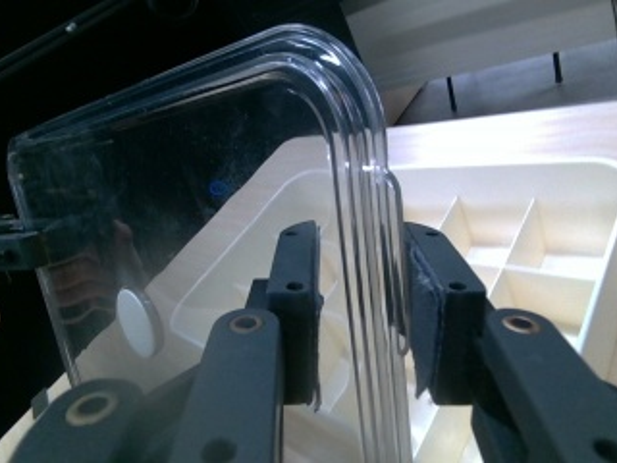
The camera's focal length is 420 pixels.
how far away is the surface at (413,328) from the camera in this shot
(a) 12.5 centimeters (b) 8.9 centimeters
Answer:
b
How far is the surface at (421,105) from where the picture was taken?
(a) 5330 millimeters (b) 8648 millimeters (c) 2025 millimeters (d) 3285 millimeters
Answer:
c
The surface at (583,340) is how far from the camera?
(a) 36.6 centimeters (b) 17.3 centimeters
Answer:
b
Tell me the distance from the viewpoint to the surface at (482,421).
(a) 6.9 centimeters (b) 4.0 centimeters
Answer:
a
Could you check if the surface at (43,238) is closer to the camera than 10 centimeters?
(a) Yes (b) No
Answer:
b
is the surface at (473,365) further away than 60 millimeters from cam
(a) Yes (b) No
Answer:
a
